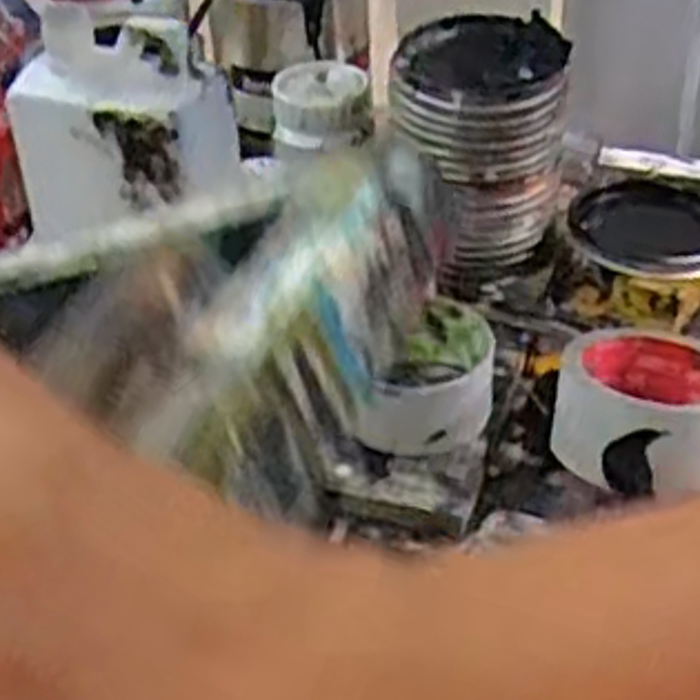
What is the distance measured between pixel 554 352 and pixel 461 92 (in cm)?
15.7

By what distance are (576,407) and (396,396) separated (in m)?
0.091

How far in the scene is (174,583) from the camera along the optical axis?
220 mm

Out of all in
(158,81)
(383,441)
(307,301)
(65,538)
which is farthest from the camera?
(383,441)

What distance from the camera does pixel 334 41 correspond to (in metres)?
0.823

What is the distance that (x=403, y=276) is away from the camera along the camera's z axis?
1.199ft

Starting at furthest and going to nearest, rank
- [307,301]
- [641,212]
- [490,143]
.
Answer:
[641,212], [490,143], [307,301]

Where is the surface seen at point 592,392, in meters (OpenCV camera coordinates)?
(0.121, 0.021, 0.638)

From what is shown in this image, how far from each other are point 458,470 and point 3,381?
444 mm

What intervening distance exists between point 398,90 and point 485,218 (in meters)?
0.094

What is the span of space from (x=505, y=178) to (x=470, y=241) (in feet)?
0.143

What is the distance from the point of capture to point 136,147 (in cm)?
58.2

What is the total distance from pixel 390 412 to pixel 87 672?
0.454 metres

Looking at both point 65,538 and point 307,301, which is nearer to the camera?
point 65,538

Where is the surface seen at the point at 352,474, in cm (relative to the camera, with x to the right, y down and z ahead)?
(0.1, 6.4, 65.5)

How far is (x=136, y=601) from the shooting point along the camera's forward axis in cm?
21.3

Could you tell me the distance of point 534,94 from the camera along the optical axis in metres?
0.705

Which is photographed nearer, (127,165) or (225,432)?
(225,432)

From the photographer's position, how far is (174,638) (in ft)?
0.702

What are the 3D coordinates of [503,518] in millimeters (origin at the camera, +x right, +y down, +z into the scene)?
(77, 84, 641)

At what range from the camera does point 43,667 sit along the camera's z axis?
0.654 ft

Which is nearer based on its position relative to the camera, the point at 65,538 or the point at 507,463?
the point at 65,538

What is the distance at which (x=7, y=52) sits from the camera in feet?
2.526
